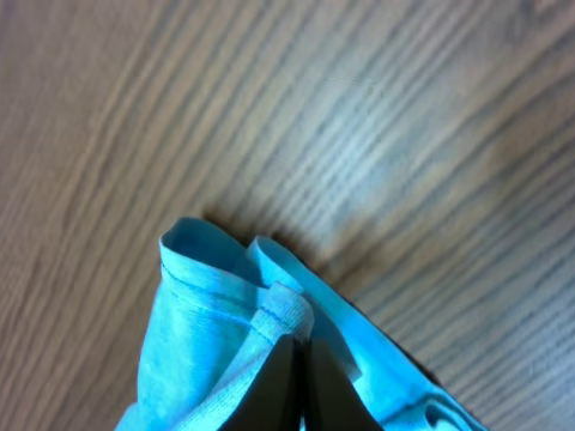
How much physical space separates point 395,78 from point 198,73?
86 mm

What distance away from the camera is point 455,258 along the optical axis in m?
0.15

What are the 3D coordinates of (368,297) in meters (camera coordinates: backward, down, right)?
(-0.165, 0.035, 0.035)

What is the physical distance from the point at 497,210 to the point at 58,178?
0.22 metres

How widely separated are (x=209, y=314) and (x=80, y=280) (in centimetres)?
10.7

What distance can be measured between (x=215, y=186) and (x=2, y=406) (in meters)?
0.24

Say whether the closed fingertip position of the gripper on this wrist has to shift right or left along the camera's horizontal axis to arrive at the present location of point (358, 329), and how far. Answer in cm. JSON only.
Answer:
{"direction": "right", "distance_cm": 2.8}

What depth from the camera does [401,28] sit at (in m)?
0.14

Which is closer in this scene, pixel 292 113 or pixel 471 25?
pixel 471 25

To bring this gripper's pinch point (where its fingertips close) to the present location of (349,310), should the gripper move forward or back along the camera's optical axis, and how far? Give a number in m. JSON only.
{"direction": "forward", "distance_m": 0.072}

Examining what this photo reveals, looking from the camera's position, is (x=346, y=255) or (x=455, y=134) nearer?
(x=455, y=134)

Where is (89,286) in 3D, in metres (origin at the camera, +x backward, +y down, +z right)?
(-0.223, 0.040, -0.112)

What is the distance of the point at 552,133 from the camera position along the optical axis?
0.13m

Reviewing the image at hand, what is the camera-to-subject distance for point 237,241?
0.18 m

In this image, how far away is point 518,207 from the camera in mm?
138

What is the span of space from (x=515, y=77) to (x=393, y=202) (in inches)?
2.41

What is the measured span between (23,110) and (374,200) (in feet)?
0.64

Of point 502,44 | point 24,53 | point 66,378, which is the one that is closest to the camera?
point 502,44

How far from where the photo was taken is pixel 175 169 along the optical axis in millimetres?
187

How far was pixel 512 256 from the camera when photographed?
0.14m

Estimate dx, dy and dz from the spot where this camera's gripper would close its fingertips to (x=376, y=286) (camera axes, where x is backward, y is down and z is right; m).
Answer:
(-0.068, -0.004, 0.035)

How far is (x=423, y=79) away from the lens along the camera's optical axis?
0.464ft

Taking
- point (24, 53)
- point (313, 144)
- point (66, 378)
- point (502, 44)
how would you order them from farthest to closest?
point (66, 378)
point (24, 53)
point (313, 144)
point (502, 44)

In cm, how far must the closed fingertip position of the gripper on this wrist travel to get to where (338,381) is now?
2.8

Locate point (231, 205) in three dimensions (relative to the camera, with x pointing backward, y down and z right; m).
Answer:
(-0.180, -0.005, -0.025)

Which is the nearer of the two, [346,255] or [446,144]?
[446,144]

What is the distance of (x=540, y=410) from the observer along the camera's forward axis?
0.15 metres
